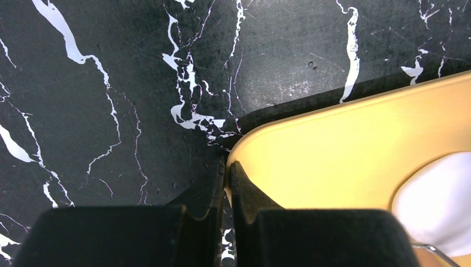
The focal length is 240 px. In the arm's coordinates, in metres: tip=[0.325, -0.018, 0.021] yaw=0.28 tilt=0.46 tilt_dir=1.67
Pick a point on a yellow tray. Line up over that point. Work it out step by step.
Yellow tray: at (331, 158)
Spot straight below the gripper: (227, 161)
Offset right in the image ≈ 0.068 m
Offset up in the image ≈ 0.000 m
Image right, in the arm's axes = (cos(yaw), sin(yaw)) = (cos(0.28), sin(0.28)) = (0.961, 0.276)
Image up, in the arm's axes = (-sin(yaw), cos(yaw)) = (-0.276, 0.961)
Move = offset right × image right + offset up × image up = 0.068 × (0.961, 0.276) + 0.000 × (-0.276, 0.961) = (0.065, 0.019) m
Target = tip + move = (0.325, -0.018) + (0.065, 0.019) = (0.390, 0.001) m
Distance to move = √(0.065² + 0.019²) = 0.068 m
Lined up before the move (within 0.02 m)? 0.068 ≥ 0.02, so no
